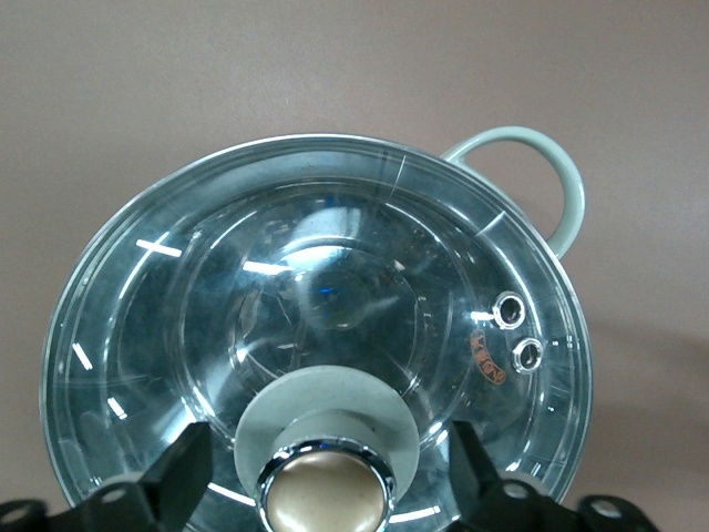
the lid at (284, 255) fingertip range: 7.7 cm
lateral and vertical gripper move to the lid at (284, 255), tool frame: left: 2.2 cm, then up: 6.7 cm
